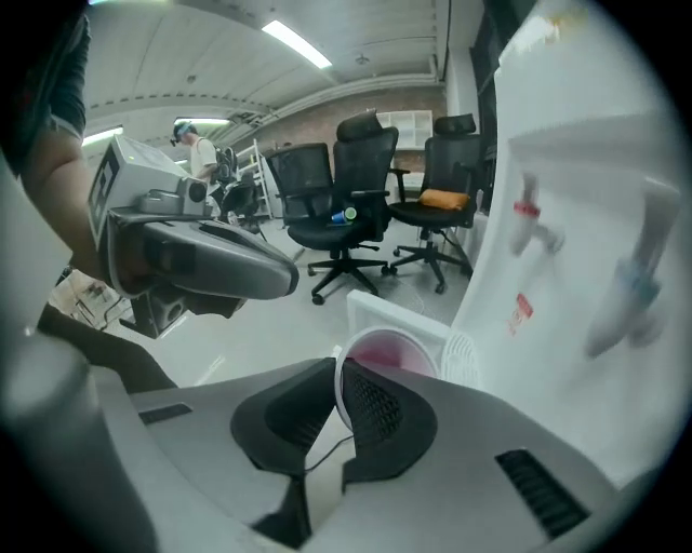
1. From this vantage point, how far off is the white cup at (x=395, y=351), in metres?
The camera sees the white cup at (x=395, y=351) at a depth of 0.12 m.
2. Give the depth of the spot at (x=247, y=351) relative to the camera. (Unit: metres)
From the lens, the spot at (x=247, y=351) is about 0.77 m away.
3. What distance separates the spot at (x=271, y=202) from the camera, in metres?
The spot at (x=271, y=202) sits 3.66 m from the camera.
